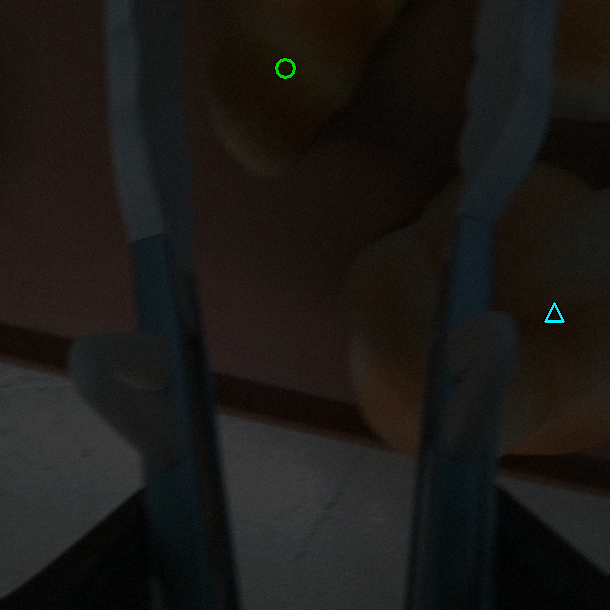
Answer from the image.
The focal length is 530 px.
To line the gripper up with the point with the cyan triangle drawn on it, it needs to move 6 centimetres right.
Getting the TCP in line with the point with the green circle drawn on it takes 1 centimetre left and 7 centimetres up.
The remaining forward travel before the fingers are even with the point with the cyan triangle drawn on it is 6 centimetres.
